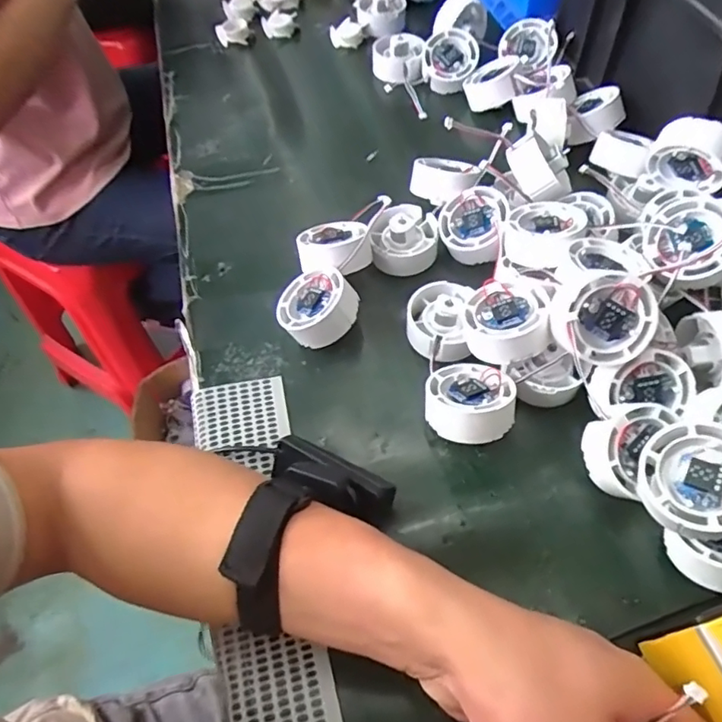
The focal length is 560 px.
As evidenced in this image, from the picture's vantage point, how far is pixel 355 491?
0.301m

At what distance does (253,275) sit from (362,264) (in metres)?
0.093

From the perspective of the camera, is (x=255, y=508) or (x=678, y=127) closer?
(x=255, y=508)

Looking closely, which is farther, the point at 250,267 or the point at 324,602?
the point at 250,267

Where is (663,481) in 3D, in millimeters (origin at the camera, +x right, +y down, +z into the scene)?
(152, 60, 279)

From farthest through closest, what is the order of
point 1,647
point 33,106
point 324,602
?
point 1,647
point 33,106
point 324,602

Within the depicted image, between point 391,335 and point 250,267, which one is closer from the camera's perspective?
point 391,335

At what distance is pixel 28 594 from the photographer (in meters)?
1.046

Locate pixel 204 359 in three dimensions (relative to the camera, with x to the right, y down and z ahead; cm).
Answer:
(-11.4, -0.1, 40.7)

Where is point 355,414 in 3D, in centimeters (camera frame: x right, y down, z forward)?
(-0.4, 3.5, 36.7)

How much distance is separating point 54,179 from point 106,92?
15.4 cm

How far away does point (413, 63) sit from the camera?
563mm

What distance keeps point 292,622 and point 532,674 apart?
0.107m

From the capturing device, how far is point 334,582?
0.239 meters

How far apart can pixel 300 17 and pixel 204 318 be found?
17.35 inches

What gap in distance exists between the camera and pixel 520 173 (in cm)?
43.3

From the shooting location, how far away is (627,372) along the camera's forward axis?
0.330 metres

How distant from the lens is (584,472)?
33.6 cm

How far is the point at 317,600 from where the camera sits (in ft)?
0.800

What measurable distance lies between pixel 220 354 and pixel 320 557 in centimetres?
20.1

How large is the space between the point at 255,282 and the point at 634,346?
0.272m

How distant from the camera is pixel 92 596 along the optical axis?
1.054 m

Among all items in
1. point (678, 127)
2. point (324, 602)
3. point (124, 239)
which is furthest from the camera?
point (124, 239)
